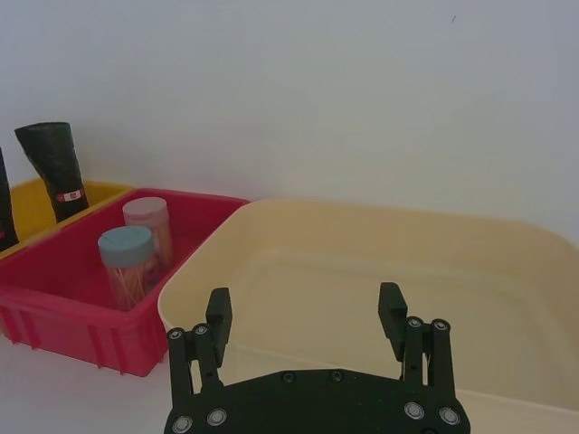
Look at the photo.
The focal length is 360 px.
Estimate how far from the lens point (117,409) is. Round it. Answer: 11 in.
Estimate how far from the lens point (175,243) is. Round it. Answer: 19 in.
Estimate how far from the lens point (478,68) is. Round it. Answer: 13 in.
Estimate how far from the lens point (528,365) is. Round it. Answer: 12 in.
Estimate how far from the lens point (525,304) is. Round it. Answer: 14 in.
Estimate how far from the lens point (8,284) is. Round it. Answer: 13 in.
